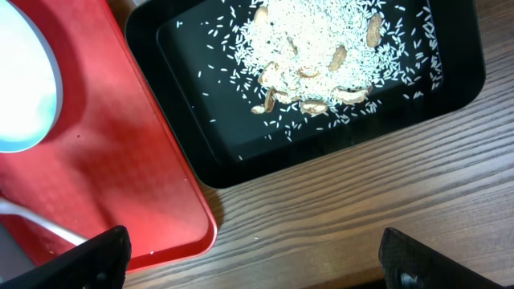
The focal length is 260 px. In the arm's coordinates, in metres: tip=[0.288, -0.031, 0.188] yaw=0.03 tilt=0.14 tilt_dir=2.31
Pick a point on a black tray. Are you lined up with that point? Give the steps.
Black tray: pixel (172, 53)
Going straight down, the gripper lands at: (272, 119)
Gap right in the picture ≈ -0.105 m
Gap up in the picture ≈ 0.067 m
Picture right, in the arm's axes = (cos(yaw), sin(yaw)) = (cos(0.03), sin(0.03)) = (1.000, 0.030)
Picture up, in the arm's axes = (-sin(yaw), cos(yaw)) = (-0.030, 1.000)
Move = gap right × picture right + gap up × picture up = -0.105 × (1.000, 0.030) + 0.067 × (-0.030, 1.000) = (-0.107, 0.064) m
Target = tip + move = (0.288, -0.031) + (-0.107, 0.064) = (0.181, 0.033) m
Length of the move = √((-0.107)² + 0.064²) = 0.125 m
Lined up (within 0.02 m)? 0.125 ≥ 0.02, so no
